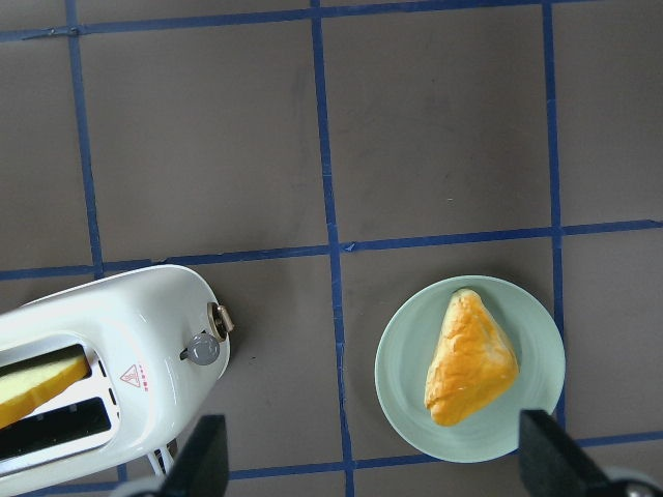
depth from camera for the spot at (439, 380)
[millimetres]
Roughly 482 millimetres.
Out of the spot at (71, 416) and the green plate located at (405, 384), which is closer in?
That's the spot at (71, 416).
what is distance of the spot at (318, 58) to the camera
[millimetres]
It's roughly 487 millimetres from the lens.
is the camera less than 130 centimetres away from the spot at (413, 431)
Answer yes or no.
yes
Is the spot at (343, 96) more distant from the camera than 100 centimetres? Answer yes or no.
no
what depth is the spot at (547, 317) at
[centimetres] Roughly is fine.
Roughly 50 centimetres from the viewpoint.
